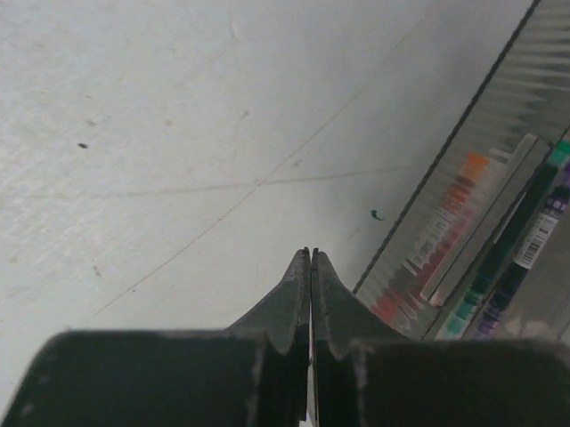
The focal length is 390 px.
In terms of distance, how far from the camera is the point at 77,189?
187 mm

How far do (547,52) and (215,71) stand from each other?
13.9cm

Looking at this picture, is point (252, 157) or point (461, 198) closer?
point (461, 198)

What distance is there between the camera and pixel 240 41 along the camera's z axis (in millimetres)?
180

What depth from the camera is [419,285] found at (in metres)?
0.17

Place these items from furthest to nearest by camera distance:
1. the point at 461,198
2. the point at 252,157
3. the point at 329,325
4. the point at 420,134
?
the point at 420,134
the point at 252,157
the point at 461,198
the point at 329,325

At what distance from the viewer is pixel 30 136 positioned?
173mm

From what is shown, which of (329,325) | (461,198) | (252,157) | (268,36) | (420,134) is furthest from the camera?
(420,134)

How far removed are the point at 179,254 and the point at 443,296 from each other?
0.14m

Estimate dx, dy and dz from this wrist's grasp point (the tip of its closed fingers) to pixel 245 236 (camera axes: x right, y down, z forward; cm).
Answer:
(-3.2, -0.4, 7.1)

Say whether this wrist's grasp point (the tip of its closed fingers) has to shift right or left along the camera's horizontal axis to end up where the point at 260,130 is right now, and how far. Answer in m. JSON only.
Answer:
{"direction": "left", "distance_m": 0.022}

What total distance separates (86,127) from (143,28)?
5.0 centimetres

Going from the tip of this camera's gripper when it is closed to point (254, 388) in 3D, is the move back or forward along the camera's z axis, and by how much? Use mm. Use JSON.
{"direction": "back", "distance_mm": 117}

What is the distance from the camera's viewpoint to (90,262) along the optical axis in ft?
0.67

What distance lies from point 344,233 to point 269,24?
0.409 ft

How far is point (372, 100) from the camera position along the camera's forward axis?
20.9 centimetres

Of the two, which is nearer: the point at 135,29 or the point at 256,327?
the point at 256,327

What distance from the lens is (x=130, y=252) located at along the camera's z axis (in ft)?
0.68

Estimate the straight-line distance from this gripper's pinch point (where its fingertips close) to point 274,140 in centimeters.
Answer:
7.9

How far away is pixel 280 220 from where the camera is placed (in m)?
0.22

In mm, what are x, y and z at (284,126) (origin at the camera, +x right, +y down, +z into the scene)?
(0, -45, 201)

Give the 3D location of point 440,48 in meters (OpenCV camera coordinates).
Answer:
(0.087, -0.092, 0.207)

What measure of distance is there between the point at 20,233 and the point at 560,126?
0.750ft

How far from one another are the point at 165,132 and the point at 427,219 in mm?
129

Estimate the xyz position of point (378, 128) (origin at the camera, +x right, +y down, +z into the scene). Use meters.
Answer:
(0.053, -0.049, 0.216)

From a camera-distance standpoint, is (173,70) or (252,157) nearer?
(173,70)

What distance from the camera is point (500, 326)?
203 millimetres
